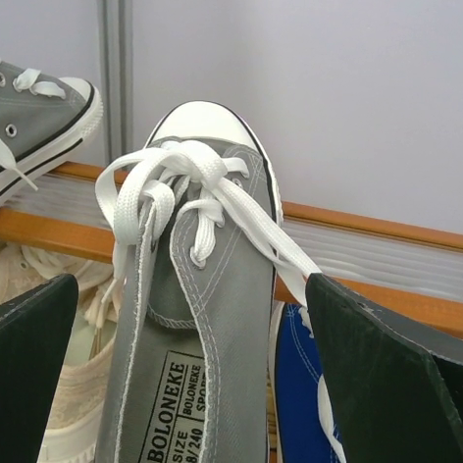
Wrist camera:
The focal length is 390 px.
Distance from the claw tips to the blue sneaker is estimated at 0.150 m.
